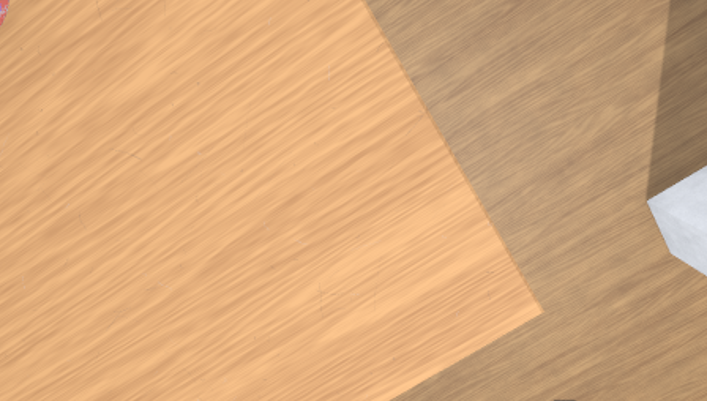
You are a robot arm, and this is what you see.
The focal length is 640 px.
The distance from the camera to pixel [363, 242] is 36.7 cm.
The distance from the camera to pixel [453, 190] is 36.7 cm.
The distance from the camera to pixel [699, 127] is 142.7 cm.
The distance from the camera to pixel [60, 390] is 36.0 cm.
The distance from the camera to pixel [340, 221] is 36.0 cm.
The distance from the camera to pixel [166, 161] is 32.8 cm.
